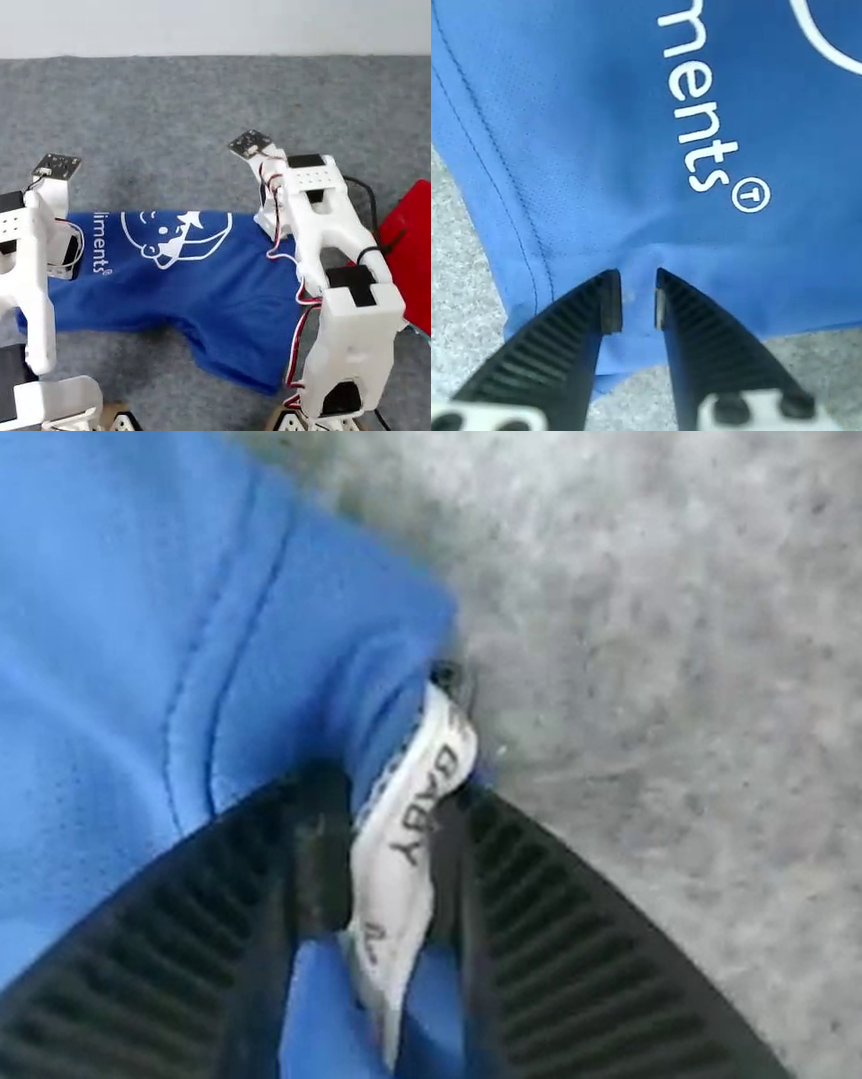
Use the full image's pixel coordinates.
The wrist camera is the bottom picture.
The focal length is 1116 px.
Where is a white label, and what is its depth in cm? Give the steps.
Pixel: (412, 761)
Edge pixels: (361, 999), (443, 689)
Apparent span = √((443 − 361)² + (999 − 689)²) = 321 px
Real span ≈ 3.7 cm
Distance = focal length × real span ÷ apparent span = 1116 × 3.7 ÷ 321 = 12.9 cm
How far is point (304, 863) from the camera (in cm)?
11.7
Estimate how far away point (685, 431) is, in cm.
12.0
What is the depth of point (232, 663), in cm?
12.2
